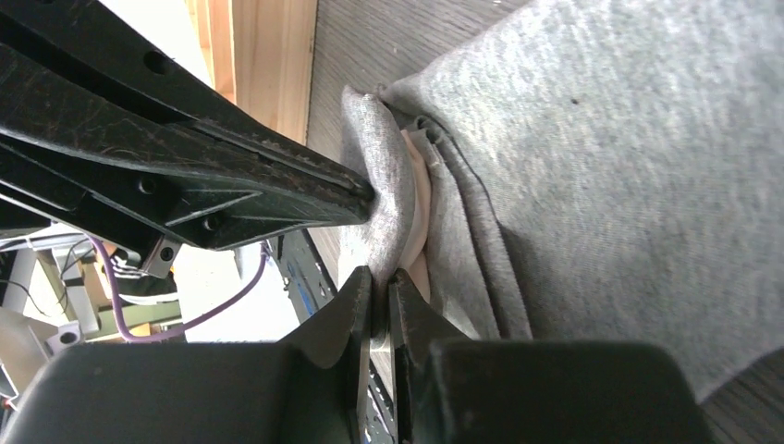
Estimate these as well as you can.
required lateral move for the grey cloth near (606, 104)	right
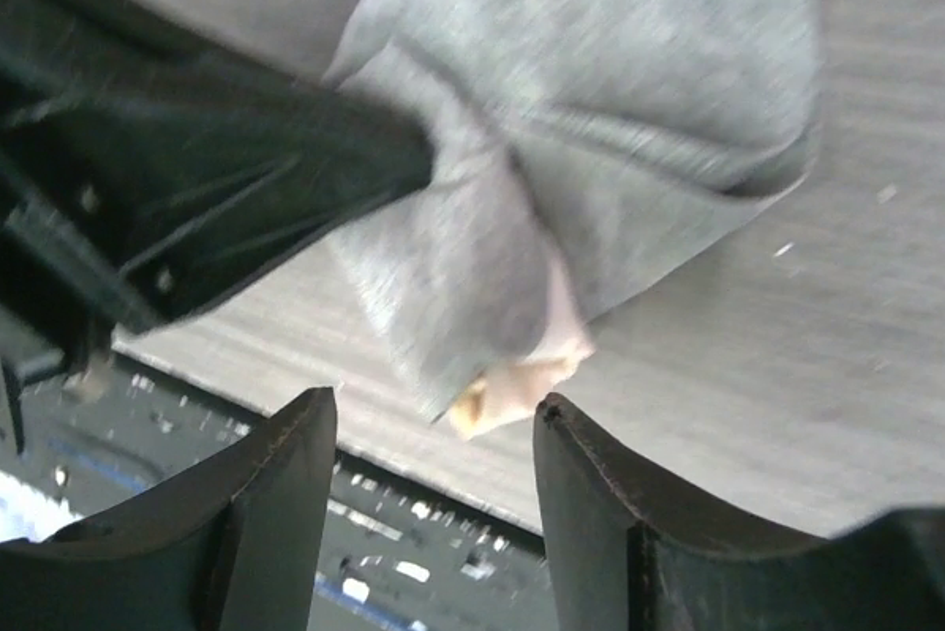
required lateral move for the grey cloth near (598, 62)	right
